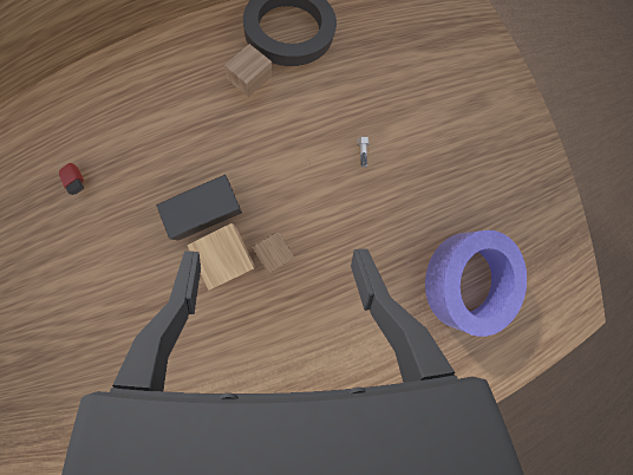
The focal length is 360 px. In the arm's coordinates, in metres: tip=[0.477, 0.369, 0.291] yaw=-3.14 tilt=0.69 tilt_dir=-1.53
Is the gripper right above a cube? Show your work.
Cube: pixel (273, 252)
Where the gripper would land if lowered straight down: (270, 255)
Offset right in the picture ≈ 0.002 m
Offset up in the picture ≈ 0.003 m
Picture right, in the arm's axes = (cos(yaw), sin(yaw)) = (cos(-3.14), sin(-3.14)) = (-1.000, -0.002)
Picture up, in the arm's axes = (-sin(yaw), cos(yaw)) = (0.002, -1.000)
Move = offset right * picture right + offset up * picture up = 0.002 * (-1.000, -0.002) + 0.003 * (0.002, -1.000) = (-0.002, -0.003) m
New position = tip + move = (0.477, 0.369) + (-0.002, -0.003) = (0.475, 0.366) m
Distance to move = sqrt((-0.002)^2 + (-0.003)^2) = 0.004 m
Lined up (within 0.02 m)? 0.004 < 0.02, so yes
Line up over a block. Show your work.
Block: pixel (198, 208)
Where the gripper would land if lowered straight down: (270, 255)
Offset right in the picture ≈ -0.069 m
Offset up in the picture ≈ 0.046 m
Picture right, in the arm's axes = (cos(yaw), sin(yaw)) = (cos(-3.14), sin(-3.14)) = (-1.000, -0.002)
Picture up, in the arm's axes = (-sin(yaw), cos(yaw)) = (0.002, -1.000)
Move = offset right * picture right + offset up * picture up = -0.069 * (-1.000, -0.002) + 0.046 * (0.002, -1.000) = (0.069, -0.046) m
New position = tip + move = (0.477, 0.369) + (0.069, -0.046) = (0.546, 0.323) m
Distance to move = sqrt(0.069^2 + (-0.046)^2) = 0.083 m
Lined up already (within 0.02 m)? 0.083 >= 0.02, so no
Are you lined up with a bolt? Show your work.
Bolt: pixel (363, 145)
Where the gripper would land if lowered straight down: (270, 255)
Offset right in the picture ≈ 0.104 m
Offset up in the picture ≈ 0.118 m
Picture right, in the arm's axes = (cos(yaw), sin(yaw)) = (cos(-3.14), sin(-3.14)) = (-1.000, -0.002)
Picture up, in the arm's axes = (-sin(yaw), cos(yaw)) = (0.002, -1.000)
Move = offset right * picture right + offset up * picture up = 0.104 * (-1.000, -0.002) + 0.118 * (0.002, -1.000) = (-0.104, -0.118) m
New position = tip + move = (0.477, 0.369) + (-0.104, -0.118) = (0.373, 0.251) m
Distance to move = sqrt((-0.104)^2 + (-0.118)^2) = 0.157 m
Lined up (within 0.02 m)? 0.157 >= 0.02, so no
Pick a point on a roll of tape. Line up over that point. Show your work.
Roll of tape: pixel (500, 291)
Where the gripper would land if lowered straight down: (270, 255)
Offset right in the picture ≈ 0.270 m
Offset up in the picture ≈ -0.049 m
Picture right, in the arm's axes = (cos(yaw), sin(yaw)) = (cos(-3.14), sin(-3.14)) = (-1.000, -0.002)
Picture up, in the arm's axes = (-sin(yaw), cos(yaw)) = (0.002, -1.000)
Move = offset right * picture right + offset up * picture up = 0.270 * (-1.000, -0.002) + (-0.049) * (0.002, -1.000) = (-0.270, 0.048) m
New position = tip + move = (0.477, 0.369) + (-0.270, 0.048) = (0.207, 0.417) m
Distance to move = sqrt((-0.270)^2 + 0.048^2) = 0.274 m
Lined up already (within 0.02 m)? 0.274 >= 0.02, so no
